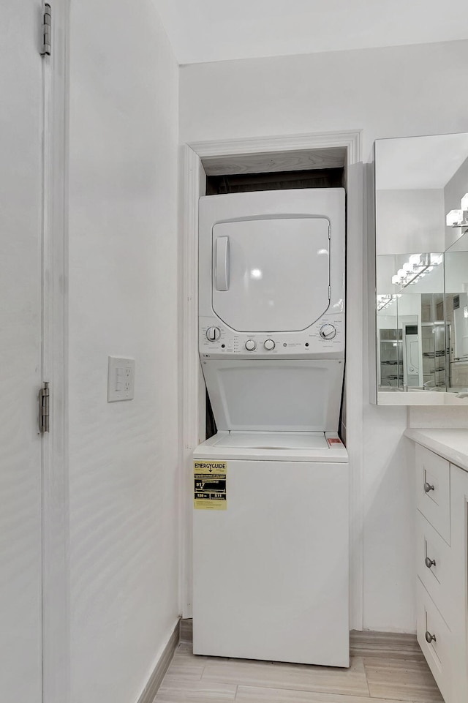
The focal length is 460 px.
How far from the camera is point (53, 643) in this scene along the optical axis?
98cm

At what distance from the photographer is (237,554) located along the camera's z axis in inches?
70.1

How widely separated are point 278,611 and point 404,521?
61 cm

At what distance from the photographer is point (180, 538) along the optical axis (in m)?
1.96

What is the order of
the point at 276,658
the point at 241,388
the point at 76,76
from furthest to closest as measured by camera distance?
the point at 241,388 → the point at 276,658 → the point at 76,76

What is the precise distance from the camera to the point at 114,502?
129cm

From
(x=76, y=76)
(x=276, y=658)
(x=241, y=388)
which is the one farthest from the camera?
(x=241, y=388)

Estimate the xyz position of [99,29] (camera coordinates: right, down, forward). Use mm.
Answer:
(-357, -851, 1223)

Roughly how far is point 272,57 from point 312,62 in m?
0.17

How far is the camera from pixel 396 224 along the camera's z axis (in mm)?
1829

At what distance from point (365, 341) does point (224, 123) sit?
1116 mm

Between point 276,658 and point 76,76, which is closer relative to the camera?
point 76,76

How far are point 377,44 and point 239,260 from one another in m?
1.04

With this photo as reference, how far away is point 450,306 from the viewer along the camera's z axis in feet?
5.88

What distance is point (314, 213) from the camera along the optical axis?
196 cm

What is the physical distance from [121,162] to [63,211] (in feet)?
1.38

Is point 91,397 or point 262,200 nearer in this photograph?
point 91,397

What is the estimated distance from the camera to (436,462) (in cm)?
156

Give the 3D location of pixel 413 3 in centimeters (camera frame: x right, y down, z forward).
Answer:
(65, -125, 167)

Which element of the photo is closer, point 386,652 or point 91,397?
point 91,397

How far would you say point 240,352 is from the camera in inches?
78.0

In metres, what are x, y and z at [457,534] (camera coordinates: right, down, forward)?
(0.65, 0.53, 1.34)

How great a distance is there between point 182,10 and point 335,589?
2.24 m
